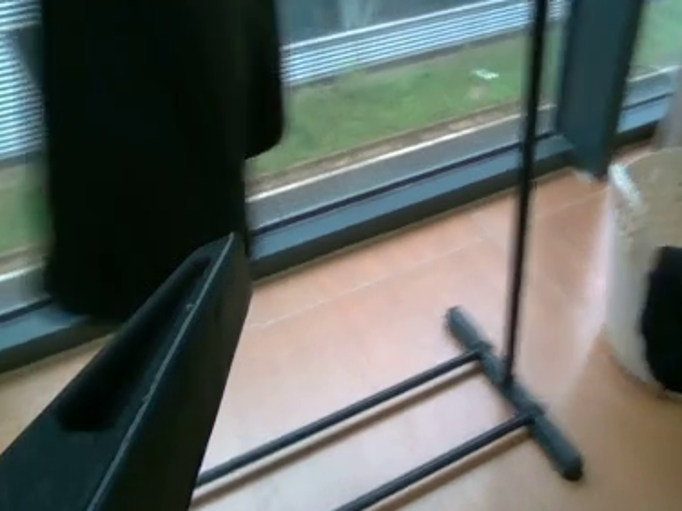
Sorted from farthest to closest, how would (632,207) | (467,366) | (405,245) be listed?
(405,245) → (467,366) → (632,207)

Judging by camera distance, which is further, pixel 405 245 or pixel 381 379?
pixel 405 245

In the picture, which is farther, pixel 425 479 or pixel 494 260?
pixel 494 260

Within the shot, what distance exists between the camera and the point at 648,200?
1.069 m

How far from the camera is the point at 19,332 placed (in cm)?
123.7

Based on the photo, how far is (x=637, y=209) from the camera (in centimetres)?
81.7

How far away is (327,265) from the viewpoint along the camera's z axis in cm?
137.5

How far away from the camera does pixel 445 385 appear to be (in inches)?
42.22

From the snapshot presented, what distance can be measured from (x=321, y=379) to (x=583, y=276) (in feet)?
1.995

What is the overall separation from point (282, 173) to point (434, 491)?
73.9cm

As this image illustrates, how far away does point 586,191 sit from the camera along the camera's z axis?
1.494 m

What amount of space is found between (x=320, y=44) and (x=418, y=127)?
12.14 inches

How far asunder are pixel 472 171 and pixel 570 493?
2.748ft

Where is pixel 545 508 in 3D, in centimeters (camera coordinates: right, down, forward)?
(31.1, 38.9, 86.4)

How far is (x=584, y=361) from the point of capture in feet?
3.513

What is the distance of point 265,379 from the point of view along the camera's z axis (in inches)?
44.87

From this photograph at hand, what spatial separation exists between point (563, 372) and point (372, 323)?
39.0 cm

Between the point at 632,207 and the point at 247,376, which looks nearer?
the point at 632,207

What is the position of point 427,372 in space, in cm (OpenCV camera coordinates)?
(15.7, 21.3, 106.7)

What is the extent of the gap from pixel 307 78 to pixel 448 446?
763 millimetres

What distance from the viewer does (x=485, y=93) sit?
4.598ft

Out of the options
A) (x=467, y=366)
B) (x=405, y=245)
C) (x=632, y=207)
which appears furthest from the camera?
(x=405, y=245)

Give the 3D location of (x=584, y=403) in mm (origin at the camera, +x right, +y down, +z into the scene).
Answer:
(431, 263, 999)
